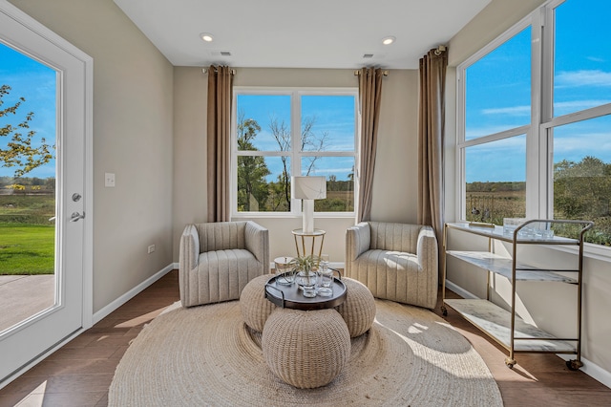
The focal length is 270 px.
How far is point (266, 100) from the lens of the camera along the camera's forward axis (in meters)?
3.74

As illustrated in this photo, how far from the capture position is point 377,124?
138 inches

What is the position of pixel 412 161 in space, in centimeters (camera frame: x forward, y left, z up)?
(359, -143, 55)

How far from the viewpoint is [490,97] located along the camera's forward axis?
269 centimetres

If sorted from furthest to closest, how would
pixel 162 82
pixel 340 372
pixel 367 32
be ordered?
1. pixel 162 82
2. pixel 367 32
3. pixel 340 372

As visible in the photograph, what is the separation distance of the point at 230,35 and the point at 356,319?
3.01 m

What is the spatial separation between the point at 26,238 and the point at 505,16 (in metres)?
3.92

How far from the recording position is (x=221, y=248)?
305cm

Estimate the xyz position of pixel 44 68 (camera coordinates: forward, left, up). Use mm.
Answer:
(1784, 1721, 891)

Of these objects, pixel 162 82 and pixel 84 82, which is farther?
pixel 162 82

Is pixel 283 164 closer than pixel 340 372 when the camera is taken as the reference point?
No

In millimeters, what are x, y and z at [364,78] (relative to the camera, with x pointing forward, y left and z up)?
(3486, -756, 1605)

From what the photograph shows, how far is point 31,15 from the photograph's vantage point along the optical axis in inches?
66.1

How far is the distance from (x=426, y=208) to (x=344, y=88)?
1.90 metres

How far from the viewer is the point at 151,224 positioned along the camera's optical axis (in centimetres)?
313

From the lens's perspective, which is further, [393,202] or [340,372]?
[393,202]

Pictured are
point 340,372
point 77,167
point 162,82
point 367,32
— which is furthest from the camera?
point 162,82

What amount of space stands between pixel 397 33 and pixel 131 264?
11.9 ft

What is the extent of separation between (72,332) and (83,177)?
1.17 meters

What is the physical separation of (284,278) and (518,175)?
220cm

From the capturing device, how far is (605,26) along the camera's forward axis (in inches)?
67.4

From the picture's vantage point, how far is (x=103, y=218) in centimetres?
234

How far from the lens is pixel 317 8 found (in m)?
2.44
